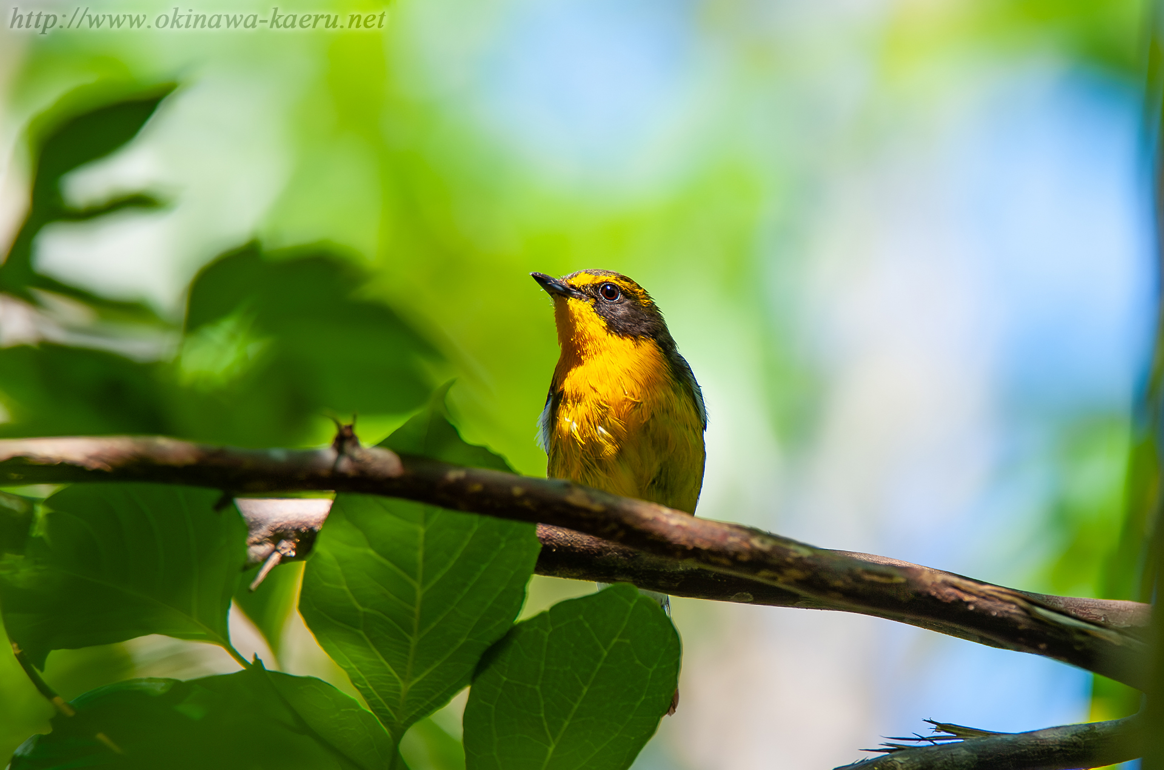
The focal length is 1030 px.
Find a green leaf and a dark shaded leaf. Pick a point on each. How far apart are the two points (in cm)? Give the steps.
Green leaf: pixel (214, 726), depth ≈ 20.9 cm
Dark shaded leaf: pixel (416, 586), depth ≈ 22.8 cm
Offset across the image ≈ 4.5 cm
Depth offset = 22.8 − 20.9 = 1.9 cm
Total distance = √(offset across the image² + depth offset²) = √(4.5² + 1.9²) = 4.9 cm
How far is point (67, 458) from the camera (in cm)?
21.2
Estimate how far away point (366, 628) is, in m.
0.229
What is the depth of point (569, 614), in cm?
23.0
